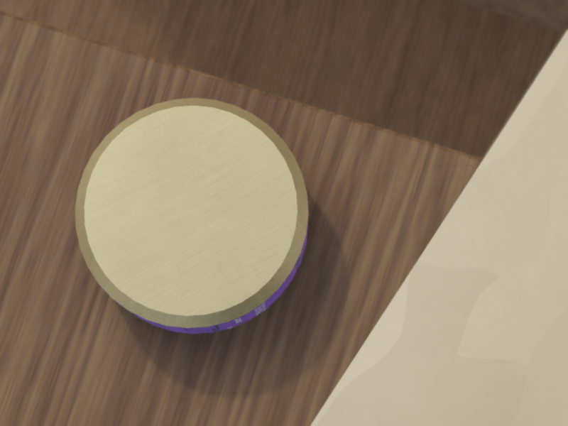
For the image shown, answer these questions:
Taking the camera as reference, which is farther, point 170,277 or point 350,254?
point 350,254

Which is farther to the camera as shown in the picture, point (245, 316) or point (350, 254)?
point (350, 254)

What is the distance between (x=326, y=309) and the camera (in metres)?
0.468

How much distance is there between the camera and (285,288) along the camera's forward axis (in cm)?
46.9

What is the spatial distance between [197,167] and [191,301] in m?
0.049

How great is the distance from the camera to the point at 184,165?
44.2 cm

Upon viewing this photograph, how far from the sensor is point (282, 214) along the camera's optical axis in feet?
1.440

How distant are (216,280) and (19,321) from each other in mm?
86

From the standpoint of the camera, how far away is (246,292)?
0.434 meters

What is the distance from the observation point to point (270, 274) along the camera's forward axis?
435 millimetres

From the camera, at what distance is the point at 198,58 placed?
50.09 inches

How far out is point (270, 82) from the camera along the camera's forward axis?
1.267 m

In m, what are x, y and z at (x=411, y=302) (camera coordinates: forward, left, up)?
(0.468, -0.049, -0.034)

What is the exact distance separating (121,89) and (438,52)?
2.712 ft

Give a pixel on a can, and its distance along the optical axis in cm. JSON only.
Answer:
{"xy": [192, 215], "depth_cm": 43.9}

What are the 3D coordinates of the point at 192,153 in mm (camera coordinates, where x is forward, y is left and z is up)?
(443, 33, 22)

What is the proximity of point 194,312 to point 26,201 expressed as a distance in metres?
0.090
